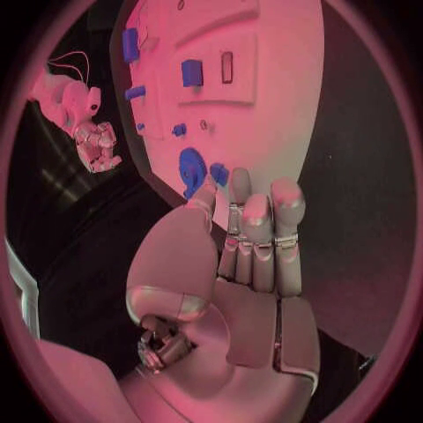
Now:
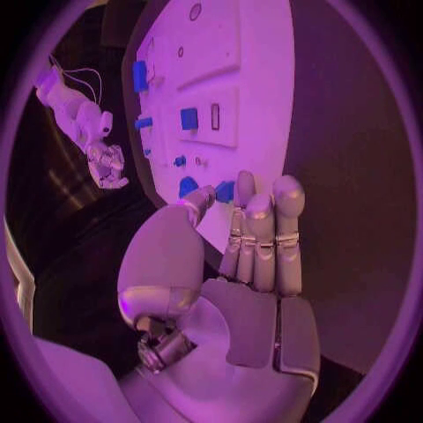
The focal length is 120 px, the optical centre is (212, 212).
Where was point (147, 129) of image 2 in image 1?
[139, 99]
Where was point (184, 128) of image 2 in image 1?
[186, 85]
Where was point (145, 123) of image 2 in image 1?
[137, 93]
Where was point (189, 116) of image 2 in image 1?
[192, 70]
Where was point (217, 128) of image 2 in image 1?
[229, 81]
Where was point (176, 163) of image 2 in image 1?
[175, 133]
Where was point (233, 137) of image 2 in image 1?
[252, 90]
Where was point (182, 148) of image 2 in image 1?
[183, 113]
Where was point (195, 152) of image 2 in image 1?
[199, 116]
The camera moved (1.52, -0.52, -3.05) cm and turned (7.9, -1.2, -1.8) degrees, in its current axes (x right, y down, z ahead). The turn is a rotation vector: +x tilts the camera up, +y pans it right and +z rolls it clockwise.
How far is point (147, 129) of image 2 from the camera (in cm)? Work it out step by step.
Same point in image 1: (139, 99)
Lens distortion: too large to triangulate
Depth ≈ 24.8 cm
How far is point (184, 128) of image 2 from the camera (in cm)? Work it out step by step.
Same point in image 1: (186, 85)
Lens distortion: too large to triangulate
Depth ≈ 13.6 cm
